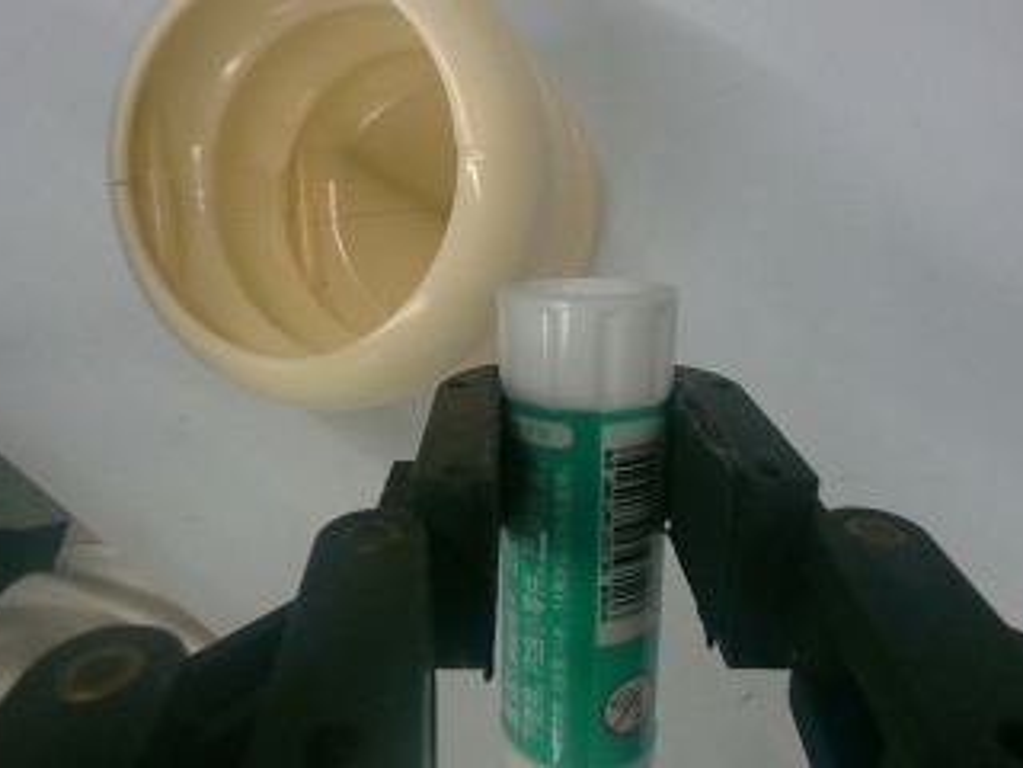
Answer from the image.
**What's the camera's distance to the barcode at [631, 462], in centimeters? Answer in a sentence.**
It's roughly 8.6 cm from the lens.

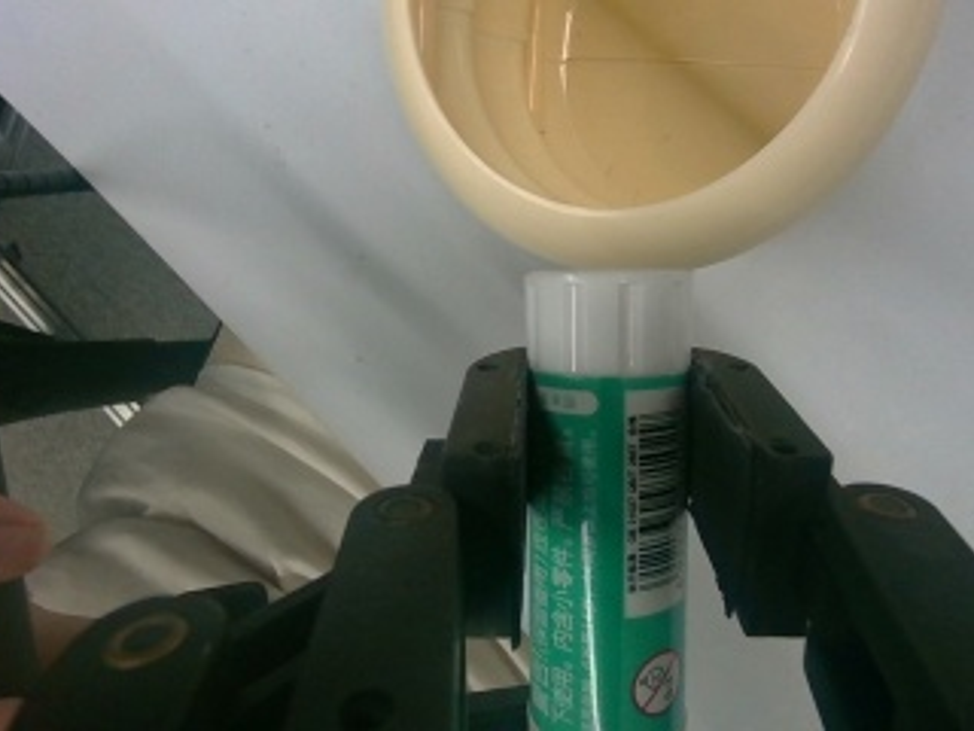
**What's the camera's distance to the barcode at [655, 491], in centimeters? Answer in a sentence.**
It's roughly 8.9 cm from the lens.

